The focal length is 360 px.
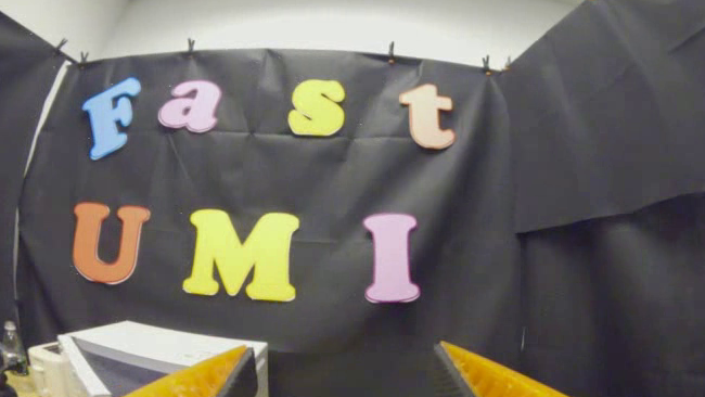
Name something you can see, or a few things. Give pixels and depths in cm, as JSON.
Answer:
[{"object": "microwave", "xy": [145, 357], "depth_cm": 52.3}]

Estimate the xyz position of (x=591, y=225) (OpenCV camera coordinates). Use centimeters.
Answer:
(62.6, 7.1, 74.7)

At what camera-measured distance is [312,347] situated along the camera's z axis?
968mm

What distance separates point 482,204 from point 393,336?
22.16 inches

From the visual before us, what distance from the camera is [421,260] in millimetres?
1052

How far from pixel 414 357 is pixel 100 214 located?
1.201 m

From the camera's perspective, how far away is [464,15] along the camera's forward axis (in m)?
1.872

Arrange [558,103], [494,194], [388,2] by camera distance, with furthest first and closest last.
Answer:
[388,2] > [494,194] > [558,103]

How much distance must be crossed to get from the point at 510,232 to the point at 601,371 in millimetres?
602

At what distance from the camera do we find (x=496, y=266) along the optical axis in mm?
1032

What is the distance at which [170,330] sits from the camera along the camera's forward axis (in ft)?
2.765

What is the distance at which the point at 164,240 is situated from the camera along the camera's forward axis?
1008 millimetres

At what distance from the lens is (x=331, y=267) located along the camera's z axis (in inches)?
41.04

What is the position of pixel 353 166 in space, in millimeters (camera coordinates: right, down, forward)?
(3, -120, 1139)

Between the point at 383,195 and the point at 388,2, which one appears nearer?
the point at 383,195

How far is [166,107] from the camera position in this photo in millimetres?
1129

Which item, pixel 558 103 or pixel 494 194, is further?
pixel 494 194

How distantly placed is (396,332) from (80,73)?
1.756 metres
